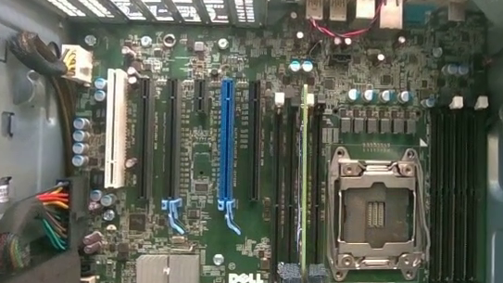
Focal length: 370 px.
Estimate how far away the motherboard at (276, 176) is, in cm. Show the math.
Real size ≈ 29.2 cm
Edges: (90, 181), (469, 172)
Size in the image = sqrt((469 - 90)^2 + (181 - 172)^2) = 379 px
Distance = focal length * real size / size in the image = 370 * 29.2 / 379 = 28.5 cm
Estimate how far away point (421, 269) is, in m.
0.286
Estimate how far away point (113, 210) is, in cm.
27.3
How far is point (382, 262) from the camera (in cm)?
28.0
